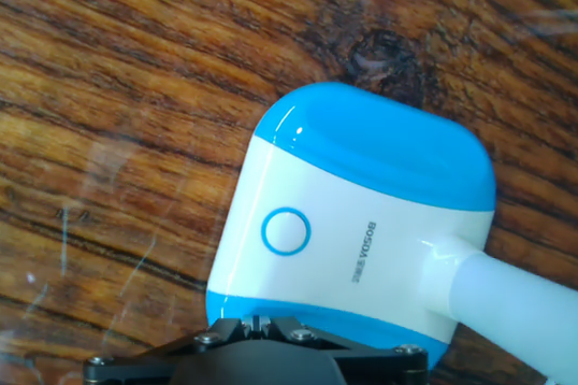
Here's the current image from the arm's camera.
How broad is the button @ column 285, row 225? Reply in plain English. The true width of the button @ column 285, row 225 is 2.6 cm.
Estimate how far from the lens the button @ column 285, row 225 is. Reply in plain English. The camera is separated from the button @ column 285, row 225 by 25.9 cm.
